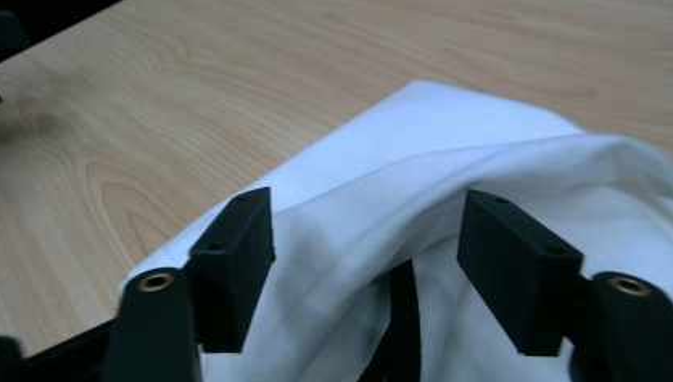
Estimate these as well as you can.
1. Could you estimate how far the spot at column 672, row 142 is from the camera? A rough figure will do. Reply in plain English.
Roughly 17 cm.
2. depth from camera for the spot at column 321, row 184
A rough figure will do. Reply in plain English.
16 cm from the camera.
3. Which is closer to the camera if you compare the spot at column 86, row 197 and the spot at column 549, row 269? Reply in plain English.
It looks like the spot at column 549, row 269 is nearer.
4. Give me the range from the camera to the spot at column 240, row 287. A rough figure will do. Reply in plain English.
Estimated at 7 cm.
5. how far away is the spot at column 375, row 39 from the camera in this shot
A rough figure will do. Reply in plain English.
It's about 27 cm away.
